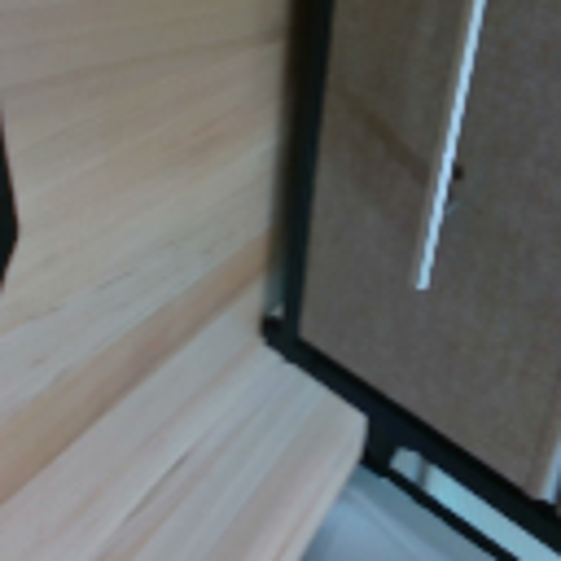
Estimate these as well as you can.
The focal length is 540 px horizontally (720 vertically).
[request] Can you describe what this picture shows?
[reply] It's a blurry, tilted close-up of pale wooden boards beside a black frame holding a brownish panel, with a thin, light-coloured strip in front of the panel.
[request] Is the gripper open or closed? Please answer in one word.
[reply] Unclear
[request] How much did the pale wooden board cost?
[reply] I can't tell its price from the photo.
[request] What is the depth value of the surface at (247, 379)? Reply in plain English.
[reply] I'd estimate 44.0 centimeters.
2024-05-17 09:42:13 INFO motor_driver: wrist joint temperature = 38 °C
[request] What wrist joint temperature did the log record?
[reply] The log recorded a wrist joint temperature of 38 °C.
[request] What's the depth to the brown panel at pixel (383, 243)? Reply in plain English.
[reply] It's roughly 37.7 centimeters from the lens.
